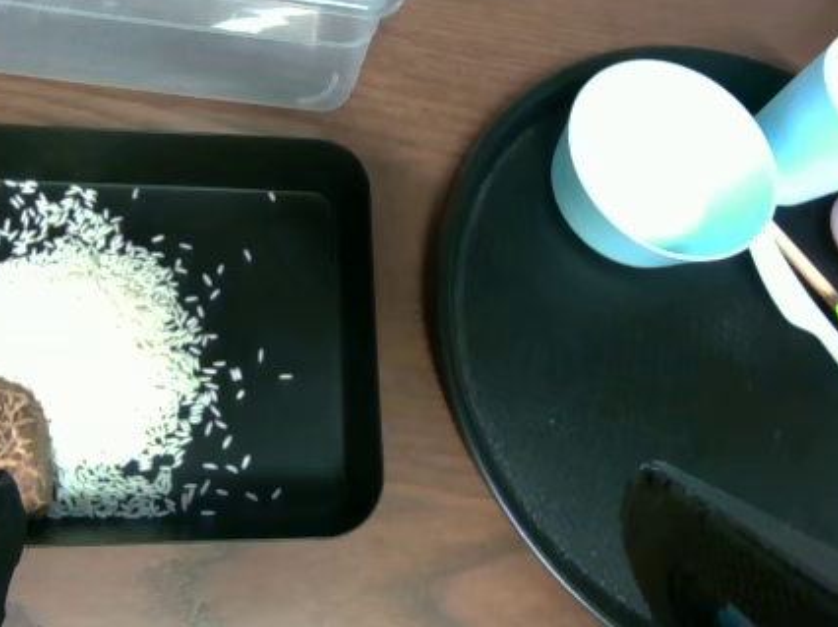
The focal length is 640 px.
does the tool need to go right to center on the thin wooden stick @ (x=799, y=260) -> Yes
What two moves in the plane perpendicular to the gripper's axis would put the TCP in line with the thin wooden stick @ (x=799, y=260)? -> Right: 28.0 centimetres and down: 8.5 centimetres
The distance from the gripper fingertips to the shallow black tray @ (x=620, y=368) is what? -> 29.4 centimetres
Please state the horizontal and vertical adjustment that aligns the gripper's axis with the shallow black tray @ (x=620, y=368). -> Right: 15.8 centimetres and down: 12.4 centimetres
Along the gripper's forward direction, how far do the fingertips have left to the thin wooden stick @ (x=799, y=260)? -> 27.0 centimetres
